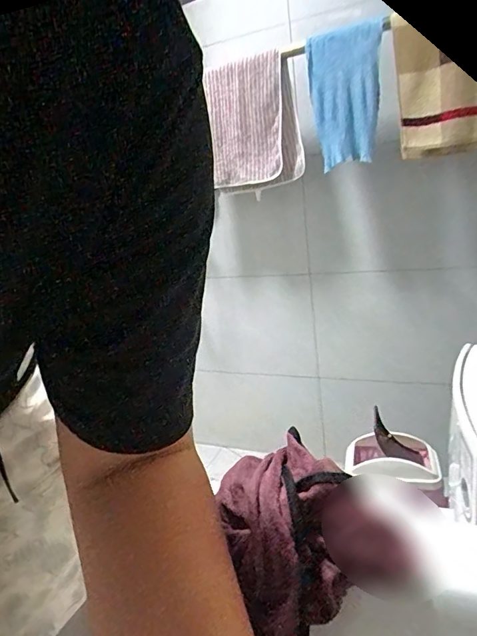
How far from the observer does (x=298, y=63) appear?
3.953ft

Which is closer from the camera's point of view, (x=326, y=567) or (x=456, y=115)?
(x=326, y=567)

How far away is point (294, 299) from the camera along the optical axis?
1.646 metres

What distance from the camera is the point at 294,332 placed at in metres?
1.673

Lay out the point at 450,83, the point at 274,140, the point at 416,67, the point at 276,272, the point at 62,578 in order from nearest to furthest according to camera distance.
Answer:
the point at 62,578 < the point at 450,83 < the point at 416,67 < the point at 274,140 < the point at 276,272

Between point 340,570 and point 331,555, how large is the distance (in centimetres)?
1.1

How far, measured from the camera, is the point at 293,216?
1526 mm

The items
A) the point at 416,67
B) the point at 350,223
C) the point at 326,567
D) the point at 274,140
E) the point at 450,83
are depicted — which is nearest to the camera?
the point at 326,567

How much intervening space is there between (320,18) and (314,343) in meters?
0.993

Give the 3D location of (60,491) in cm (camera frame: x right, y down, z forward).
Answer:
(-19.2, 18.7, 48.4)

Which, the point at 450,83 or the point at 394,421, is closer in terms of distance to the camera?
the point at 450,83

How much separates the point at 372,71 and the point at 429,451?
1014mm

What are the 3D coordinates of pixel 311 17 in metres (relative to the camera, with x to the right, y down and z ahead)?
(0.194, -0.797, 1.194)

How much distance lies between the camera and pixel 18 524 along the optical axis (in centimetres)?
46.2

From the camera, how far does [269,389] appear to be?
5.636 ft

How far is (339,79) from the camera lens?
1166mm

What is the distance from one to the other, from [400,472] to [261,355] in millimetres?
678

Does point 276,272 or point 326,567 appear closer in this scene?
point 326,567

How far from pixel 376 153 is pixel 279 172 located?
0.883 feet

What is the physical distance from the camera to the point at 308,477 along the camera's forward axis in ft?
1.103

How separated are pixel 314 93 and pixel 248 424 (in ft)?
3.770

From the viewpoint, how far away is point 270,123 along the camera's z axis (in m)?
1.279

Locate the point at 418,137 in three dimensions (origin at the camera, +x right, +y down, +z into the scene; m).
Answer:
(0.451, -0.454, 1.131)
